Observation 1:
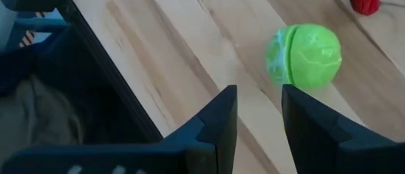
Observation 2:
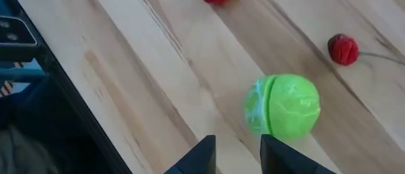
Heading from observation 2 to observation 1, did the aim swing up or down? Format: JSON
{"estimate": "down"}
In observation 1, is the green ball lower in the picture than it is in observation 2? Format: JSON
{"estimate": "no"}
